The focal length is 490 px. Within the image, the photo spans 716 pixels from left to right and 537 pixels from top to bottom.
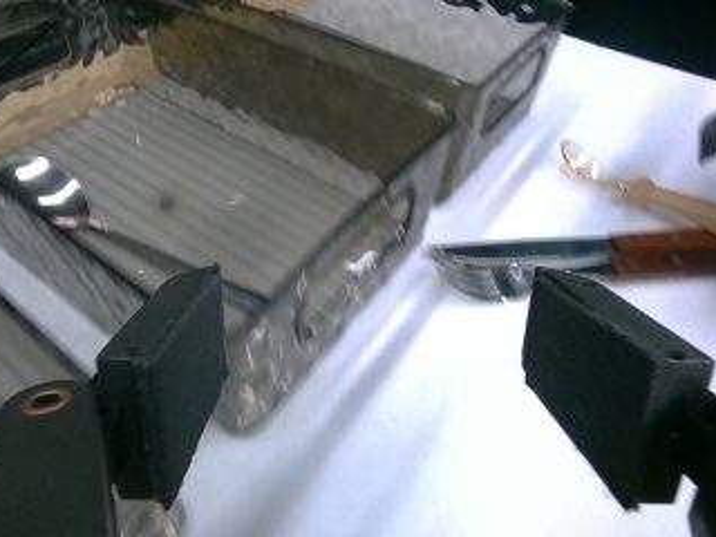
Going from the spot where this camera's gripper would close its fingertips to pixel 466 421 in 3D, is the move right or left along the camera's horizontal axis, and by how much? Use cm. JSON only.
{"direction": "right", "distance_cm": 4.2}

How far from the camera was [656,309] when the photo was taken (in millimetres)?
259

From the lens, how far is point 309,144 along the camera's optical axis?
0.294 metres

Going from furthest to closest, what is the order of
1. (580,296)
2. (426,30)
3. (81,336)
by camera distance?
(426,30) → (81,336) → (580,296)

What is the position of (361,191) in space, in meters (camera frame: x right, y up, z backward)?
(0.002, 0.046, -0.288)

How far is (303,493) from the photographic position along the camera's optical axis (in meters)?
0.185

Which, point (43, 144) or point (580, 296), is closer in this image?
point (580, 296)

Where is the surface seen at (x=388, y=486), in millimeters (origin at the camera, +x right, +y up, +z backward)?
(12, -85, -190)

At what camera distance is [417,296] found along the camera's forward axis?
24.9 cm

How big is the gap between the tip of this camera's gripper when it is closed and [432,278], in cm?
14.8

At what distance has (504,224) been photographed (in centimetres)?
28.8

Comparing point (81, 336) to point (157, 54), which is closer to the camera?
point (81, 336)

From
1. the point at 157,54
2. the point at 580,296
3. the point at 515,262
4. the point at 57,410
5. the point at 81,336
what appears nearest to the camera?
the point at 57,410

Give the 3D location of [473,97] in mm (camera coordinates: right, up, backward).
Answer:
(56, 83, -239)

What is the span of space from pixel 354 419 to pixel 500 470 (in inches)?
2.43

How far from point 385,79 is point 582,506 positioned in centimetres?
21.3

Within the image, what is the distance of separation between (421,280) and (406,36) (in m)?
0.243

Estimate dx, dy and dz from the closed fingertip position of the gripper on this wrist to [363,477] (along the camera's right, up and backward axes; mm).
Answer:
(-2, -75, -77)

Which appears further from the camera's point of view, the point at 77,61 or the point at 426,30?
the point at 426,30

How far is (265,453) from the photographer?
0.193 meters

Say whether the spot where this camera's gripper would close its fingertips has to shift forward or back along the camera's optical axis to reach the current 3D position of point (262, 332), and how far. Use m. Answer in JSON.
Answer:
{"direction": "forward", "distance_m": 0.037}

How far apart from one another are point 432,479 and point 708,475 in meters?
0.141

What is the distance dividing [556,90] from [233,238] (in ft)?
0.937

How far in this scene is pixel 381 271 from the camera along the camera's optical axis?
23.7cm

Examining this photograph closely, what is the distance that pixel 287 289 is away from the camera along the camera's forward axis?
15.2cm

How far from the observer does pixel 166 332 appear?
0.072 metres

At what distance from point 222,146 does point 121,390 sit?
0.268 metres
